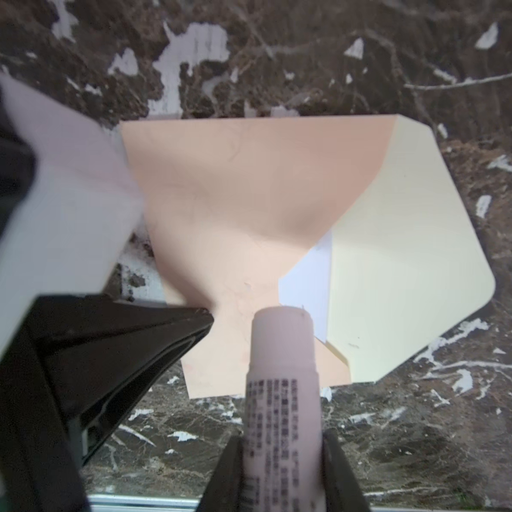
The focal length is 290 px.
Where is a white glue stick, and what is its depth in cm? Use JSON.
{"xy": [283, 488], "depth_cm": 7.5}
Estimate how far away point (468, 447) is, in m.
0.26
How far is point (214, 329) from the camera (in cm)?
16.8
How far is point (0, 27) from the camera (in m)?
0.10
